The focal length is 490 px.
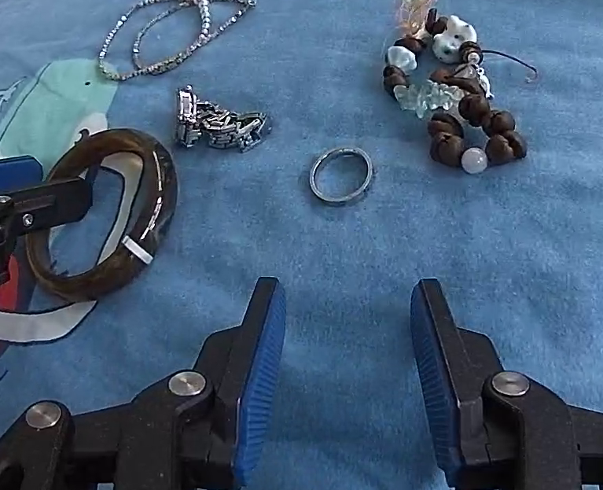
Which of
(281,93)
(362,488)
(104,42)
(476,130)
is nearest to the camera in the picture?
(362,488)

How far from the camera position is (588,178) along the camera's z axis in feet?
0.404

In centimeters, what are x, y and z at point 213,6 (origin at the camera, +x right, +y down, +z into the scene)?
(-4.9, -12.2, 22.8)

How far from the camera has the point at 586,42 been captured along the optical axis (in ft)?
0.478

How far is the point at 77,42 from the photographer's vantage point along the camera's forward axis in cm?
25.9

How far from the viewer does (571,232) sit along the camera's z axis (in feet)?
0.390

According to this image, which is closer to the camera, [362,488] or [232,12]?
[362,488]

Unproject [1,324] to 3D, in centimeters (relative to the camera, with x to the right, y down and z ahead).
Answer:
(-12.5, 3.8, 17.4)

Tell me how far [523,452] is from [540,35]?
0.153 m

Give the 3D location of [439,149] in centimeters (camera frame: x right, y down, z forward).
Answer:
(4.1, -2.8, 13.9)

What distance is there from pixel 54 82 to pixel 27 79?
0.036 m

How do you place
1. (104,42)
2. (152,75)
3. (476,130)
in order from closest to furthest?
1. (476,130)
2. (152,75)
3. (104,42)

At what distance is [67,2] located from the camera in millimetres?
303

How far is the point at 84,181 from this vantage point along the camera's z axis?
18.7 centimetres

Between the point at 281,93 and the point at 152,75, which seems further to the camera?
the point at 152,75

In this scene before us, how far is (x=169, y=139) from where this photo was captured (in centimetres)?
19.0

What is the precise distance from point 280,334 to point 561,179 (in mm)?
91

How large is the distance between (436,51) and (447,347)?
0.381 feet

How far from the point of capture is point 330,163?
0.517ft

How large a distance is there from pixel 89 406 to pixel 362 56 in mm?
162

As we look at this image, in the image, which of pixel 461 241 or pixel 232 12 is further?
pixel 232 12

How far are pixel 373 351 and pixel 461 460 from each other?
5.6 cm

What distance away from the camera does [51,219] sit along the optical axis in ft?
0.571
